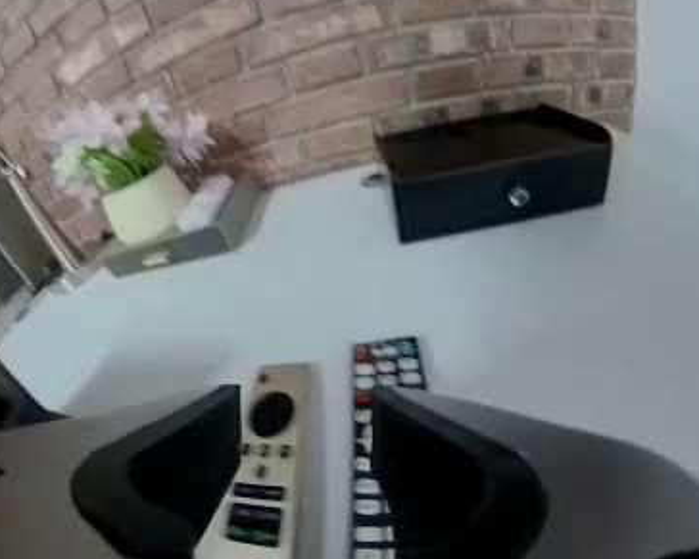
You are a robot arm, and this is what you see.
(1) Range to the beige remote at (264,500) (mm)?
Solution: 139
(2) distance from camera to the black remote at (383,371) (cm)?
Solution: 19.8
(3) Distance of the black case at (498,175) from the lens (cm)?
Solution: 25.5
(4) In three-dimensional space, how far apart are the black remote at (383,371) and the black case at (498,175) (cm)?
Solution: 20.6
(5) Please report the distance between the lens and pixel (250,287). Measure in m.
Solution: 0.310
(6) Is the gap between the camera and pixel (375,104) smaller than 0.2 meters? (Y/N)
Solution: N
